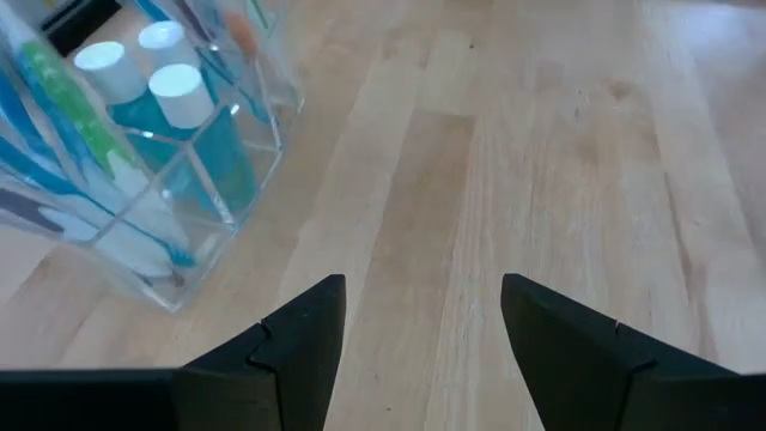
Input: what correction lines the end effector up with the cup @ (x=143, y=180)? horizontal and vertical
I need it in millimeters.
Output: 122 mm left, then 12 mm up
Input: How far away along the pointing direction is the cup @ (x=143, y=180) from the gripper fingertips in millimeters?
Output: ~76 mm
